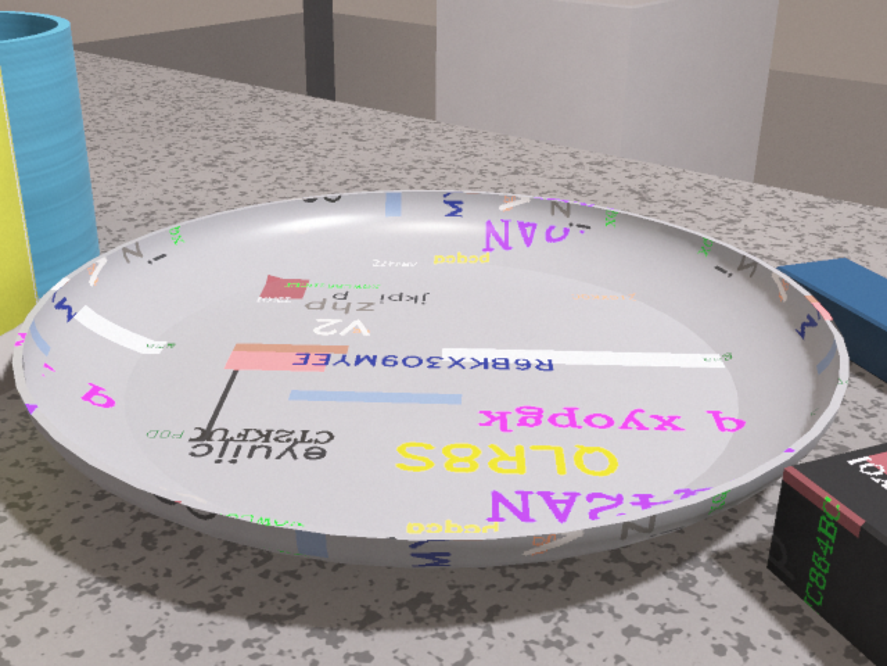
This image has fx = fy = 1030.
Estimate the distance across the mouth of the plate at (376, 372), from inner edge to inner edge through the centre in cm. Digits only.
18.7
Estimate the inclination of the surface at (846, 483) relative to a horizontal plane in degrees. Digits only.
0
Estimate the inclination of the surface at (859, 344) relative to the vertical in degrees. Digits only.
0
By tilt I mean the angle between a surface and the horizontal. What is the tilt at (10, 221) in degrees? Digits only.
90
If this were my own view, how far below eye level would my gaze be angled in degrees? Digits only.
25
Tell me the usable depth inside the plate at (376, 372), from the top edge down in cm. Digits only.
1.7
